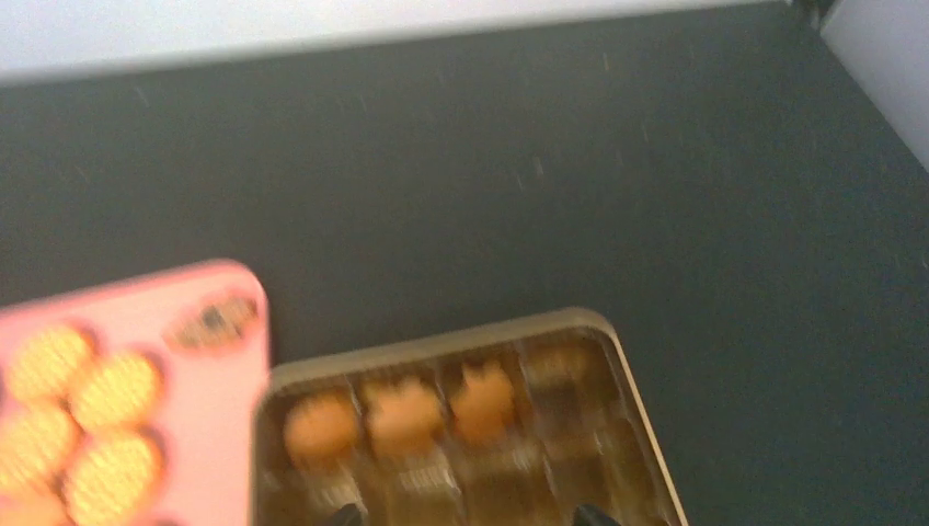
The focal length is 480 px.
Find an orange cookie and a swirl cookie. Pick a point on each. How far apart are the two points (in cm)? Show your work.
Orange cookie: pixel (53, 355), depth ≈ 28.8 cm
Swirl cookie: pixel (117, 391), depth ≈ 27.4 cm
Gap in the image plane ≈ 5.3 cm
Depth gap = 28.8 - 27.4 = 1.4 cm
Distance = √(gap in the image plane² + depth gap²) = √(5.3² + 1.4²) = 5.5 cm
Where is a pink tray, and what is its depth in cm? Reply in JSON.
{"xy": [202, 421], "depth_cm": 27.2}
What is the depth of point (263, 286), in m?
0.319
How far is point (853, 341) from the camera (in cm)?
27.8
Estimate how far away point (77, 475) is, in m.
0.252
